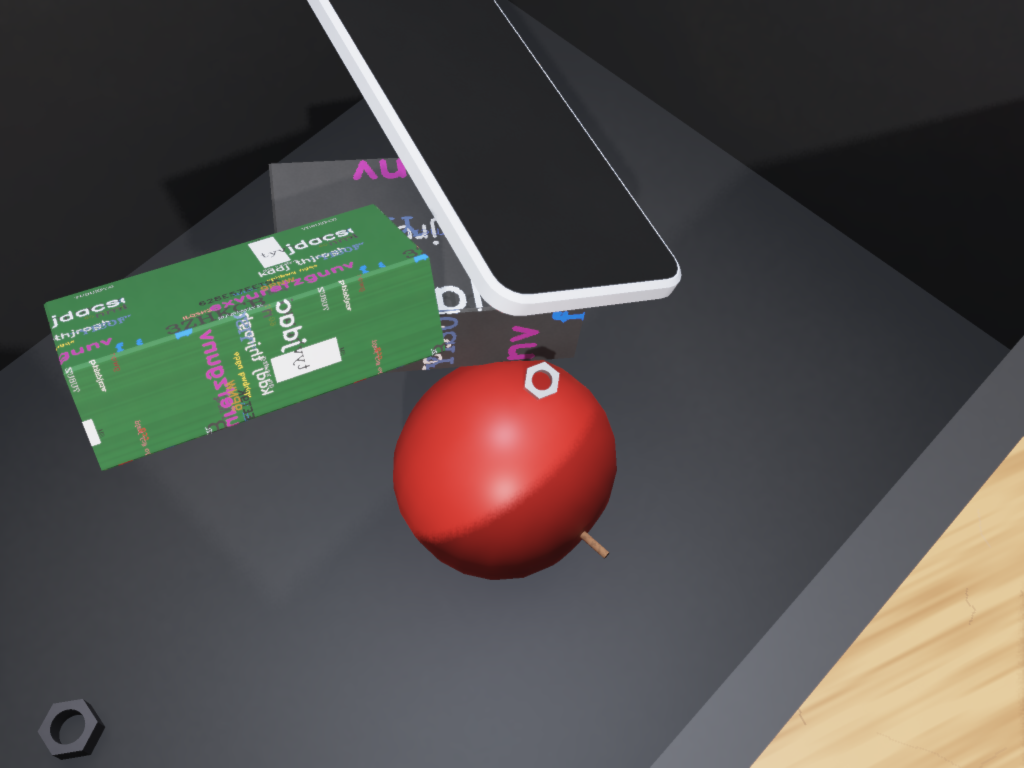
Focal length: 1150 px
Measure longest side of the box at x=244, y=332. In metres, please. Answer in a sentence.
The estimate for the length of the box at x=244, y=332 is 0.091m.

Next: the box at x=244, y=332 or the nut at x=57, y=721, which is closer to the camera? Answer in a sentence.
Between the nut at x=57, y=721 and the box at x=244, y=332, the nearer to the camera turns out to be the box.

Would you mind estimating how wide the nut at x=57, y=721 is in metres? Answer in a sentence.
Side to side, the width of the nut at x=57, y=721 is about 0.018m.

